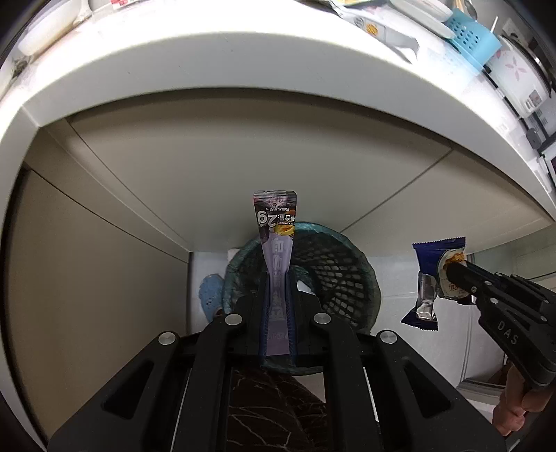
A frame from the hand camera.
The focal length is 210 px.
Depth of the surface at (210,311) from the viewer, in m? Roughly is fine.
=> About 0.74 m.
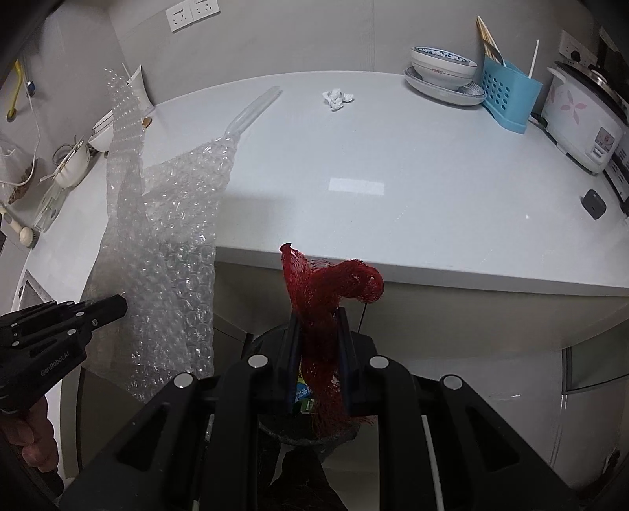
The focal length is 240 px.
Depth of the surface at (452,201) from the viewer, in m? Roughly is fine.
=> About 0.24 m.
